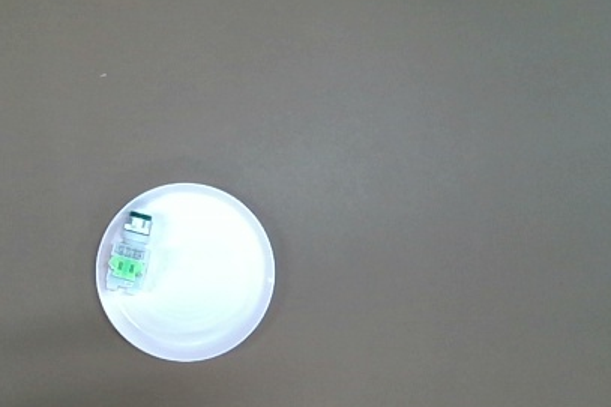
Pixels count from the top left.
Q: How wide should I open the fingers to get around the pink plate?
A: 7.2 in
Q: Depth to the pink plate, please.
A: 24.2 in
